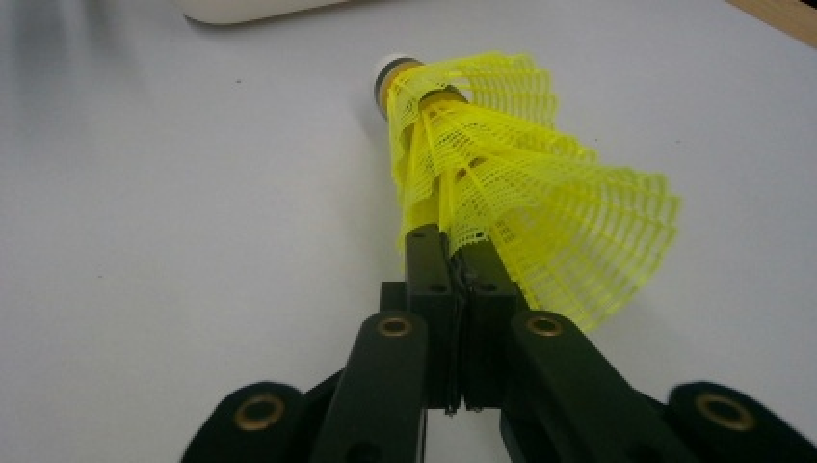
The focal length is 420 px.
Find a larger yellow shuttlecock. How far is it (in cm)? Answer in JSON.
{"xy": [500, 178], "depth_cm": 10.4}
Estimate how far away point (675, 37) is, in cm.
23.8
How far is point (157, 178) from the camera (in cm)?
17.0
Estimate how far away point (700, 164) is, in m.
0.182
